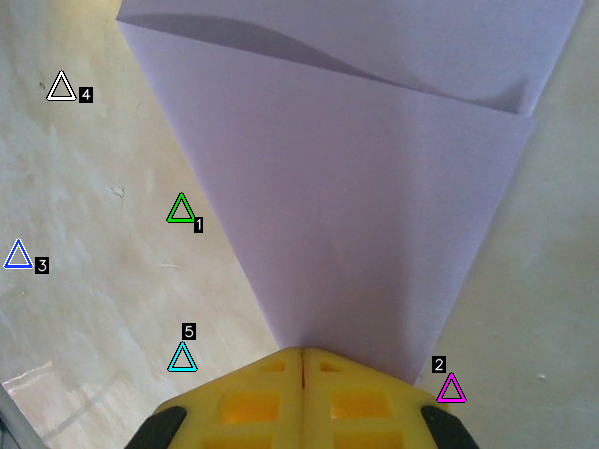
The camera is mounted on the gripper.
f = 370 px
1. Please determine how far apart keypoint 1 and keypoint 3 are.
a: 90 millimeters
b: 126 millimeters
b
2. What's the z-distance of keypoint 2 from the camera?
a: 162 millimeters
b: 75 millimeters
b
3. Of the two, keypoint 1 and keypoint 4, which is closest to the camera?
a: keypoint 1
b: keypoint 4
a
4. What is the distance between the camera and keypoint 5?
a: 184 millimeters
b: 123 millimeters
b
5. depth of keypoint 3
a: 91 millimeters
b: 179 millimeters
b
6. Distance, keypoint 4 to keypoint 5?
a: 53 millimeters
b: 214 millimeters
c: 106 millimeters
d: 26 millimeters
c
